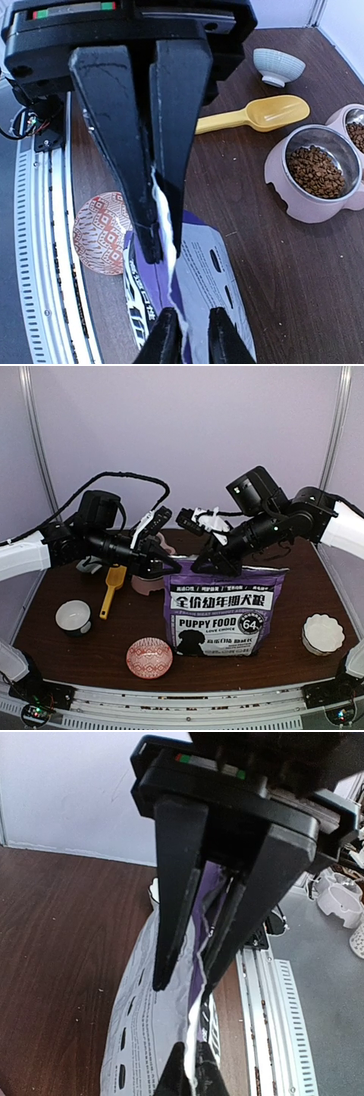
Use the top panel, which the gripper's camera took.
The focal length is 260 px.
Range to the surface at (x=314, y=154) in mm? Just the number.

400

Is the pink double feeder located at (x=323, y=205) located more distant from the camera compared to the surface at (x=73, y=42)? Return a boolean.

True

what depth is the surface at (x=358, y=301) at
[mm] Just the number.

326

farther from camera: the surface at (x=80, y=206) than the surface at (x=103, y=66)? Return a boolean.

True

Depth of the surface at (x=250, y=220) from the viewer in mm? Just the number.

393

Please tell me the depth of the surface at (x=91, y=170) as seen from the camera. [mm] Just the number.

441

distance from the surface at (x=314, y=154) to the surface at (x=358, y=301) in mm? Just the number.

266

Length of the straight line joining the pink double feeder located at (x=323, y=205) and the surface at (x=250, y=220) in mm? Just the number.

117

